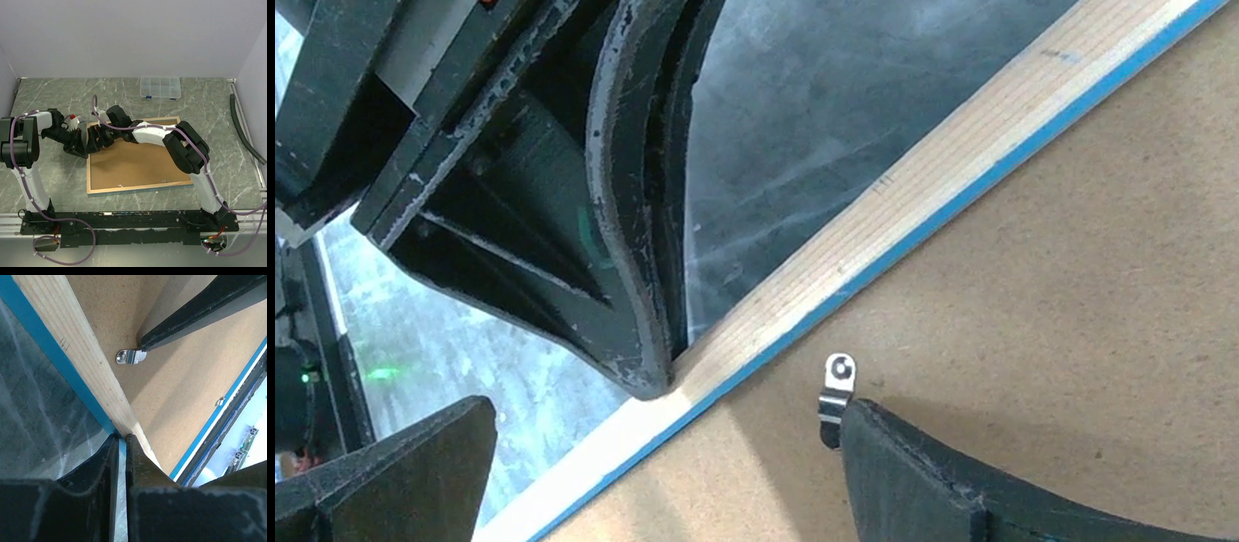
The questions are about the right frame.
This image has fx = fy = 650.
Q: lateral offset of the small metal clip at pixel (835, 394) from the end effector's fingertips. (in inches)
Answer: Right 1.6 in.
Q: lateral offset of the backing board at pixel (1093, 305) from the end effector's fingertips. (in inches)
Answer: Right 3.2 in.
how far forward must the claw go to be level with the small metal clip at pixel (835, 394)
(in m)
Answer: 0.007 m.
